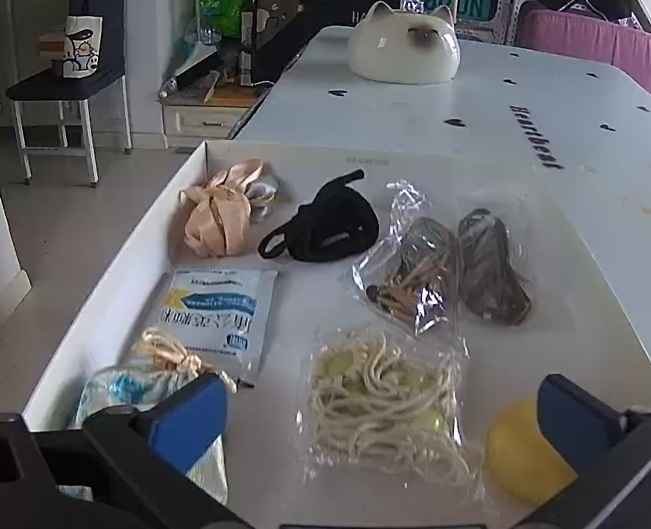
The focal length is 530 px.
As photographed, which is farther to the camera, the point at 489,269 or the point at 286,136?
the point at 286,136

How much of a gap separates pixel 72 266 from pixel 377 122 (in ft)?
4.42

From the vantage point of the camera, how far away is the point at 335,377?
0.24m

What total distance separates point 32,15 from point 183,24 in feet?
2.47

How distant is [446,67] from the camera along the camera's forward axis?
76.6 cm

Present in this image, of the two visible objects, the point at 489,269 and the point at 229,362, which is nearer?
the point at 229,362

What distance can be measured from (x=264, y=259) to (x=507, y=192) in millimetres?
198

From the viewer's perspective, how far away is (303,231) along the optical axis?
34.7cm

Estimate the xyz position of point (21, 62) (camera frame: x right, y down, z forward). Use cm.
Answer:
(-150.0, -95.9, 213.7)

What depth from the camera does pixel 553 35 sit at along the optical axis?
1703 mm

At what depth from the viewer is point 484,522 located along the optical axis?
8.00 inches

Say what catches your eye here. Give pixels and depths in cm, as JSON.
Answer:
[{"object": "gold drawstring", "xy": [166, 349], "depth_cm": 23.7}, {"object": "white tray", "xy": [125, 291], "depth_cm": 28.2}, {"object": "blue-and-white packet", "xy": [216, 311], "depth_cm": 29.7}, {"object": "yellow sponge", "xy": [521, 453], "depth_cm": 20.3}]

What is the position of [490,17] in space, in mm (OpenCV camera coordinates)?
(632, -981, 1864)

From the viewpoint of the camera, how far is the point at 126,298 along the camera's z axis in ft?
0.93

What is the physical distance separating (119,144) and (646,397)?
2481 mm

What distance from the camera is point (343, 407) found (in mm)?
220

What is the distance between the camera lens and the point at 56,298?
147.8 cm

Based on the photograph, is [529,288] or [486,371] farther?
[529,288]
